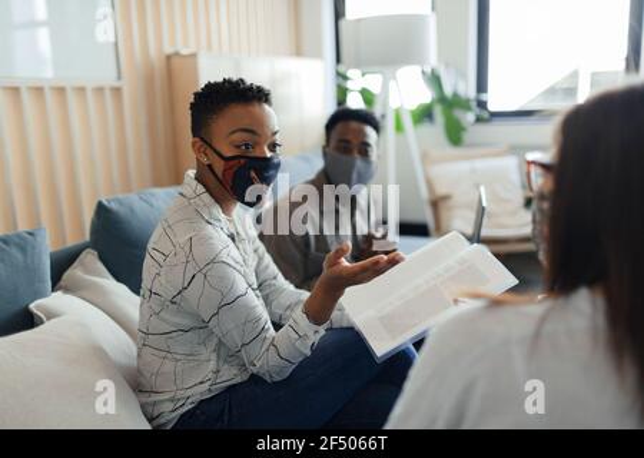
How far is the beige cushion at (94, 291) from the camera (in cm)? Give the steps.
Edge pixels: (59, 281), (137, 334)
Real span ≈ 24.5 cm
Span in pixels = √((137 − 59)² + (334 − 281)²) = 94 px
Focal length ≈ 580 px
Depth = focal length × real span / span in pixels = 580 × 24.5 / 94 = 151.2 cm
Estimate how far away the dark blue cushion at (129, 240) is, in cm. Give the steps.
Edge pixels: (177, 186), (135, 293)
Real span ≈ 32.6 cm
Span in pixels = √((177 − 135)² + (293 − 186)²) = 115 px
Depth = focal length × real span / span in pixels = 580 × 32.6 / 115 = 164.4 cm
